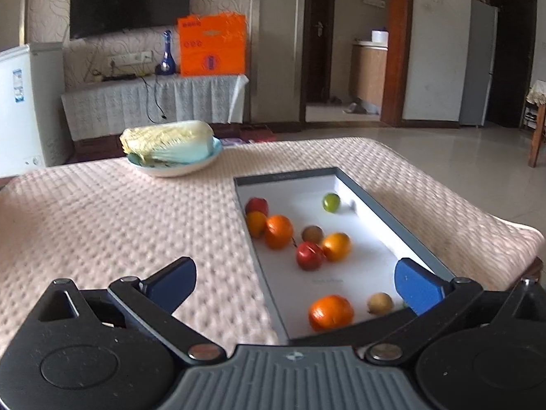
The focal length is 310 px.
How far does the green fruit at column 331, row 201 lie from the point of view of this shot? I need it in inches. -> 17.2
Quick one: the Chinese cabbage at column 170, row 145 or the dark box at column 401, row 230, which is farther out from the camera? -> Chinese cabbage
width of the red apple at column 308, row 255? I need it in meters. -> 0.032
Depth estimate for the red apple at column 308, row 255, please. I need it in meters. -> 0.320
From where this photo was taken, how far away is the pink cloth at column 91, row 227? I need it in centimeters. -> 38.2
